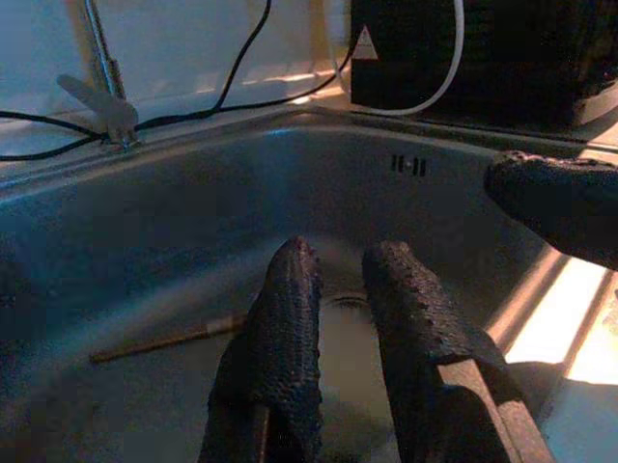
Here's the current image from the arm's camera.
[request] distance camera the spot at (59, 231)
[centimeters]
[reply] 36.2 cm
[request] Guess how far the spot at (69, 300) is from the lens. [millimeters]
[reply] 381 mm
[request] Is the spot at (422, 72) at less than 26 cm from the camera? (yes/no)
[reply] No
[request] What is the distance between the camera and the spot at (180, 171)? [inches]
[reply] 17.0 in
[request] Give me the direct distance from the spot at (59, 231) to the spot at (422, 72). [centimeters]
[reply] 41.8 cm
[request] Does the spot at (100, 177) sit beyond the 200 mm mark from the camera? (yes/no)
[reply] Yes
